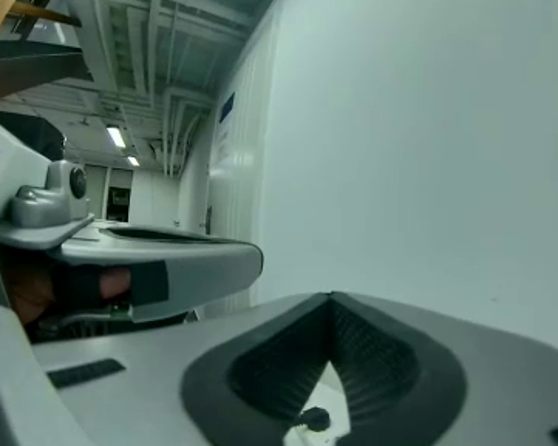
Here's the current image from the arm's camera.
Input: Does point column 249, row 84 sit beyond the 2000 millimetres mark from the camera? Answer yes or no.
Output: no
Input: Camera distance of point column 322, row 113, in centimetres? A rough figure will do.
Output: Roughly 44 centimetres from the viewpoint.
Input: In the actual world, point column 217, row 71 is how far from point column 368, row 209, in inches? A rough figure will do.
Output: About 67 inches.
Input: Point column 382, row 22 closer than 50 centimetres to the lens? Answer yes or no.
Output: yes
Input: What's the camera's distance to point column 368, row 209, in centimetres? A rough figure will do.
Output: I'd say 33 centimetres.
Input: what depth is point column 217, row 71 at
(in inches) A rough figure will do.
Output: I'd say 60 inches.
